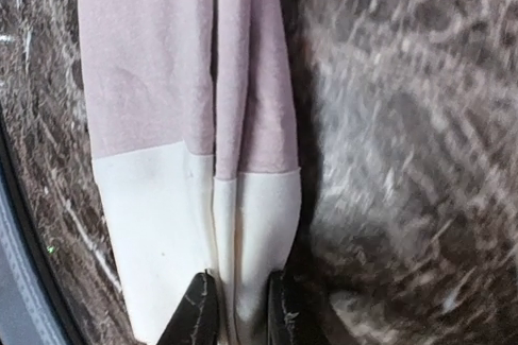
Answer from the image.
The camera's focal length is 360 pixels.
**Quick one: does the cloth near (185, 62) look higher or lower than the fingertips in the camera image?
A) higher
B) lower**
A)

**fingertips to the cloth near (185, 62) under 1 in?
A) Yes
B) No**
B)

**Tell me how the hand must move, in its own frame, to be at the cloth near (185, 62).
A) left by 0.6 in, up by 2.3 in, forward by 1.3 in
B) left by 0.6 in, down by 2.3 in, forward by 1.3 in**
A)

